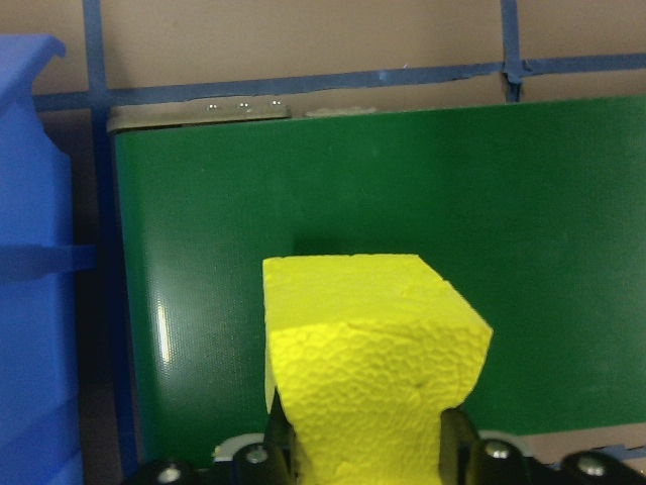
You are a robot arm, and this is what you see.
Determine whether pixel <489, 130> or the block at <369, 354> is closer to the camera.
the block at <369, 354>
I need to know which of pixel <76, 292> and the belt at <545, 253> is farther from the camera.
pixel <76, 292>
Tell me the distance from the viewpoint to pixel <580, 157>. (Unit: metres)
0.211 m
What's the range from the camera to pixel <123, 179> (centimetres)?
20.7 cm
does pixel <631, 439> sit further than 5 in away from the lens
yes
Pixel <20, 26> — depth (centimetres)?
27.0 cm
